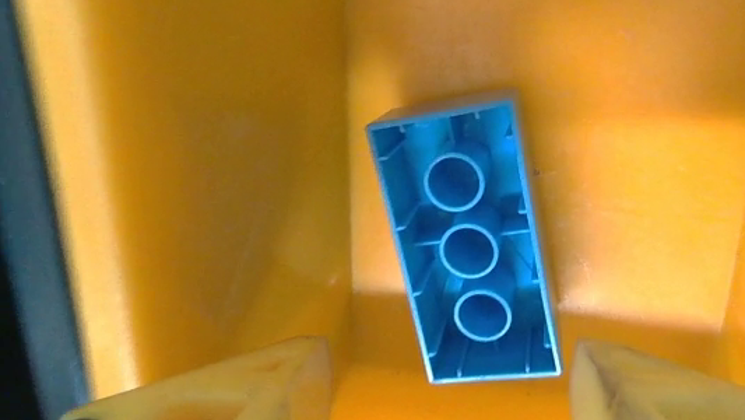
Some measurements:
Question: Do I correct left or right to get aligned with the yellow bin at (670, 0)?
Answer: Right.

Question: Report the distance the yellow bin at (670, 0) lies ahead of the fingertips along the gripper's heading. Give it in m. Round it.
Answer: 0.05 metres.

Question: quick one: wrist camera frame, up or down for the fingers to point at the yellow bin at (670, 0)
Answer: Up.

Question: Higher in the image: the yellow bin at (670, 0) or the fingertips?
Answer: The yellow bin at (670, 0).

